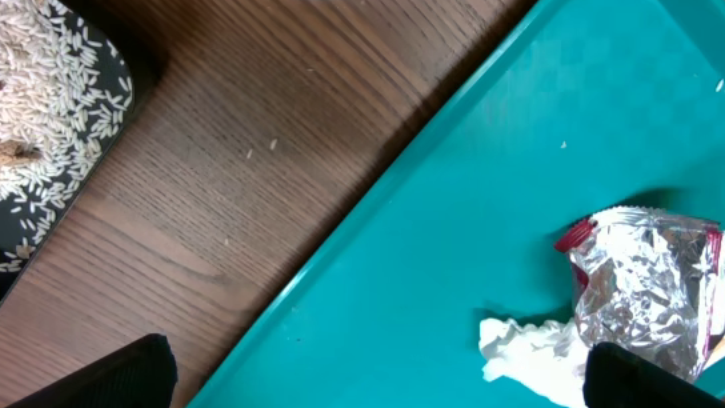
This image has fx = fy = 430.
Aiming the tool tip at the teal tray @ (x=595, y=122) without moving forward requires eleven centimetres to the right and one centimetre up.
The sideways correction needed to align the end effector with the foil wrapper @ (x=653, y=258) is fifteen centimetres to the right.
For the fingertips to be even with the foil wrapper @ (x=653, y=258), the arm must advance thirteen centimetres.
